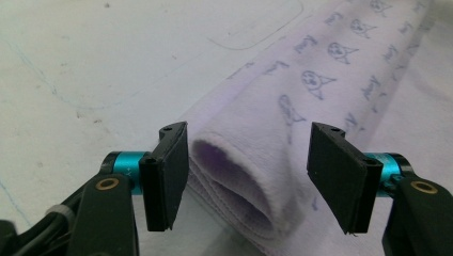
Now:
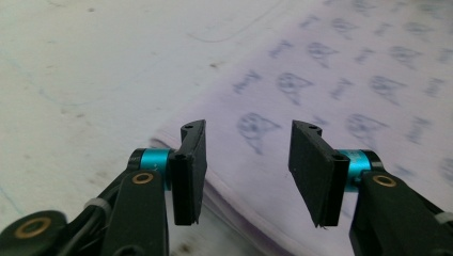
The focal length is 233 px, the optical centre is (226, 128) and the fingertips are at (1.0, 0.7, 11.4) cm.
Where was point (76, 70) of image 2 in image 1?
[92, 71]
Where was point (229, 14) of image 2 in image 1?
[250, 19]
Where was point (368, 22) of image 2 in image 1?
[385, 23]
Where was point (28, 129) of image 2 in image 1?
[40, 133]
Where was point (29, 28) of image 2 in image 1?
[40, 20]
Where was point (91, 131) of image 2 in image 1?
[109, 139]
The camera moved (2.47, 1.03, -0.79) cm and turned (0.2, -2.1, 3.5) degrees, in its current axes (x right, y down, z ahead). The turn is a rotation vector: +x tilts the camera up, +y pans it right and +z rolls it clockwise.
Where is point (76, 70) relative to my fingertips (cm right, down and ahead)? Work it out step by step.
Same point in image 1: (92, 71)
Lens distortion: small
Without the rotation = (92, 71) rotated by (-0.2, 2.1, -3.5) degrees = (100, 81)
Parallax in x = 100 - 76 = 24 px
Pixels from centre = 100 - 226 = -126 px
Depth = (focal length · move right - pixels from centre · move ahead) / parallax = (233 · 2.47 - (-126) · (-0.79)) / 24 = (575.51 - 99.54) / 24 = 475.97 / 24 = 19.8 cm
Right of the camera ≈ -12.9 cm
Down from the camera ≈ -4.9 cm
Offset = (right, down, depth) - fingertips = (-12.9, -4.9, 19.8) - (1.0, 0.7, 11.4) = (-13.9, -5.6, 8.4) cm
Between the fingers? no
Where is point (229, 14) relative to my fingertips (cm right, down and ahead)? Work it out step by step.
Same point in image 1: (250, 19)
Lens distortion: small
Without the rotation = (250, 19) rotated by (-0.2, 2.1, -3.5) degrees = (252, 18)
Parallax in x = 252 - 229 = 23 px
Pixels from centre = 252 - 226 = 26 px
Depth = (focal length · move right - pixels from centre · move ahead) / parallax = (233 · 2.47 - 26 · (-0.79)) / 23 = (575.51 - (-20.54)) / 23 = 596.05 / 23 = 25.9 cm
Right of the camera = (x - centre x) · depth / focal length = (229 - 226) · 25.9 / 233 = 0.3 cm
Down from the camera = (y - centre y) · depth / focal length = (14 - 128) · 25.9 / 233 = -12.7 cm
Offset = (right, down, depth) - fingertips = (0.3, -12.7, 25.9) - (1.0, 0.7, 11.4) = (-0.7, -13.4, 14.5) cm
Between the fingers? no
